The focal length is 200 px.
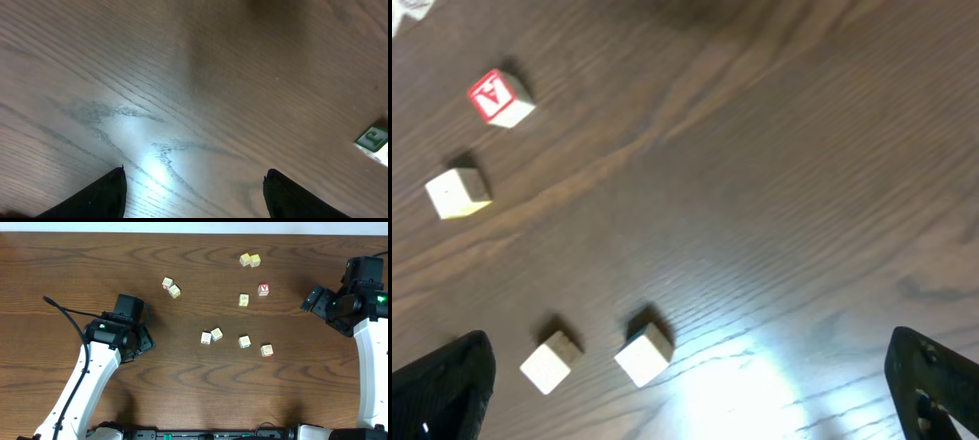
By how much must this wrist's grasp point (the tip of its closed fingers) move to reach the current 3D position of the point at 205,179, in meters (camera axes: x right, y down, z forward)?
(0.013, 0.052, 0.146)

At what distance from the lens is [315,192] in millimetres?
254

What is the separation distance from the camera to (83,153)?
22.6 cm

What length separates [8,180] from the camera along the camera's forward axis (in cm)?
23.0

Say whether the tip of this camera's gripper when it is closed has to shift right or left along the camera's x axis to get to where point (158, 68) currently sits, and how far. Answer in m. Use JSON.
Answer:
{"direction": "left", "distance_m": 0.038}

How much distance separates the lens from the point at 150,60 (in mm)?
204

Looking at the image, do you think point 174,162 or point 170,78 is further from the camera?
point 174,162

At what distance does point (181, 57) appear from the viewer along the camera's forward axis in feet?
0.67

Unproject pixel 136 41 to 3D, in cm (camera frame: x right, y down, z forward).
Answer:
(-6.0, -6.9, 19.8)

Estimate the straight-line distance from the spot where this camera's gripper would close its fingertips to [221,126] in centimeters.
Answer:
13.4

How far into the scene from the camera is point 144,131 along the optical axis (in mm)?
222

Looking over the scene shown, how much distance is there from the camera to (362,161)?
0.24 meters

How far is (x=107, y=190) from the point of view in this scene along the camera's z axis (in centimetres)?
7.7

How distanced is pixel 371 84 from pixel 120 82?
280 mm

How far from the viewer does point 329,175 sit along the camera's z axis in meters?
0.25

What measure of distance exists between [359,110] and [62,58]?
0.33 meters

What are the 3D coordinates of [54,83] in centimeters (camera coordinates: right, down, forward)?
(-14.8, -2.7, 20.5)

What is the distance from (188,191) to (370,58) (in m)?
0.26

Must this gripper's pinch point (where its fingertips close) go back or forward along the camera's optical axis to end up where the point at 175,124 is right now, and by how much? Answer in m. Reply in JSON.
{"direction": "forward", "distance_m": 0.127}

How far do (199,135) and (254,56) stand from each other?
4.16 inches

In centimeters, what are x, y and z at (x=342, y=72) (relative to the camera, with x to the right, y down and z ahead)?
(16.3, -4.1, 21.7)

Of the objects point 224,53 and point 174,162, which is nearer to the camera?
point 224,53

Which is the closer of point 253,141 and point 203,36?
point 203,36

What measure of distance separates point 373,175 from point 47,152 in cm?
40.1

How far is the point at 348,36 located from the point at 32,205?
0.41m
